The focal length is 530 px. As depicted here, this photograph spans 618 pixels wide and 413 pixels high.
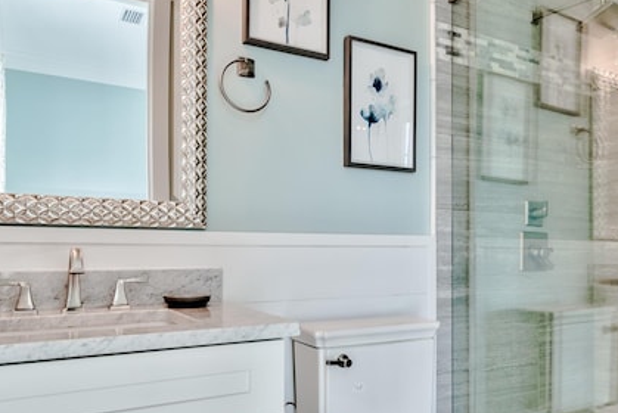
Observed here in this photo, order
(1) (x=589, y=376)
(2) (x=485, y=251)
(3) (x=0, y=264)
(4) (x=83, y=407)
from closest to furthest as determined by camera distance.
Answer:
(4) (x=83, y=407), (3) (x=0, y=264), (1) (x=589, y=376), (2) (x=485, y=251)

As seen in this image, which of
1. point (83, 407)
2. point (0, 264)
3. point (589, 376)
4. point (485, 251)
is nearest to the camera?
point (83, 407)

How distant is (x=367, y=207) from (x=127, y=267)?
2.67ft

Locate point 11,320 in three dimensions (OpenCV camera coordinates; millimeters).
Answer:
(-652, 253, 1224)

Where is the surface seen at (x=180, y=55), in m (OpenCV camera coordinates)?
(-0.36, -0.43, 1.57)

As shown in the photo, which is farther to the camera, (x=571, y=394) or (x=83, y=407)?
(x=571, y=394)

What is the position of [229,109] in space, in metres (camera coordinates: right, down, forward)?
(-0.23, -0.29, 1.63)

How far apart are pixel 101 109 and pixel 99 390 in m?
0.80

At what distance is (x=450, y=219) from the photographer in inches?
79.0

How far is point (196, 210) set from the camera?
1547 mm

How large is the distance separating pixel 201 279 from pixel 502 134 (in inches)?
45.1

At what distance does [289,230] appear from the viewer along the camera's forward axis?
170 centimetres

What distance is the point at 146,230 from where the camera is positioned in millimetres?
1489

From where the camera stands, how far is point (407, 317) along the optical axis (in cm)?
179

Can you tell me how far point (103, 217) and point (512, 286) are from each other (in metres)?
1.32

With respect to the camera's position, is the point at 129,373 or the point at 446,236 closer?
the point at 129,373

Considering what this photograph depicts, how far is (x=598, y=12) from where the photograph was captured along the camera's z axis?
5.22 ft

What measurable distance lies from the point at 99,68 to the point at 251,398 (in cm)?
96

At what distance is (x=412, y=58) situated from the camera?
6.51 feet

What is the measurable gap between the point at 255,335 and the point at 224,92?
817mm

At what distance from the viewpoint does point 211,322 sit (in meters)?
1.12

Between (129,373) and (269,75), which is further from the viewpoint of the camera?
(269,75)

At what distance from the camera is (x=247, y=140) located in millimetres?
1653
